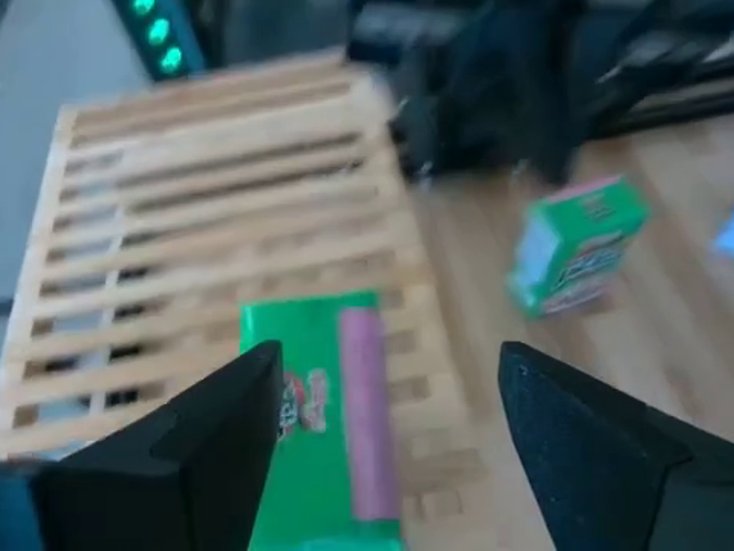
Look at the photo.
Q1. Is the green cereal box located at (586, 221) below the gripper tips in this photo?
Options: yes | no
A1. no

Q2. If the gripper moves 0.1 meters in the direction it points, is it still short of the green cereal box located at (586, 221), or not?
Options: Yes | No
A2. Yes

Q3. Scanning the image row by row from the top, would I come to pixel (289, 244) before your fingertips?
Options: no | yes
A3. yes

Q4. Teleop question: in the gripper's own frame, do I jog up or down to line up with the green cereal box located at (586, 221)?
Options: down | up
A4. down

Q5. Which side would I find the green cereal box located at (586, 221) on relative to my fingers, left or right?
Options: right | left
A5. right

